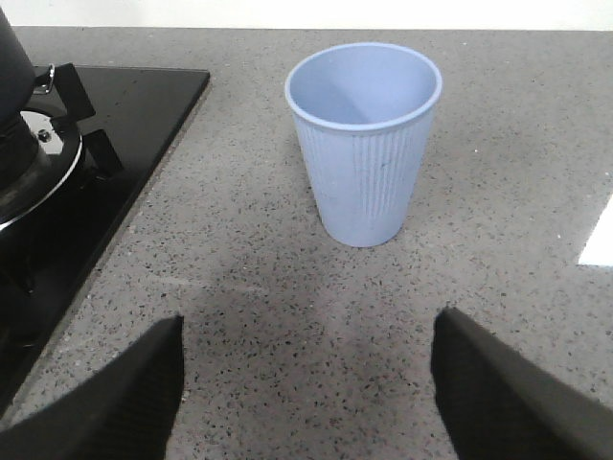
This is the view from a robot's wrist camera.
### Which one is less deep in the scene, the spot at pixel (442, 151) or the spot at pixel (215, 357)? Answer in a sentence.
The spot at pixel (215, 357) is closer to the camera.

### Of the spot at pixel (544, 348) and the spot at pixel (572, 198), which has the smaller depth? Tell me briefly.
Going with the spot at pixel (544, 348).

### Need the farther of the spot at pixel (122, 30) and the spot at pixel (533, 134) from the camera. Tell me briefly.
Looks like the spot at pixel (122, 30).

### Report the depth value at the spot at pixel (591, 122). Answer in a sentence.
I'd estimate 37.9 cm.

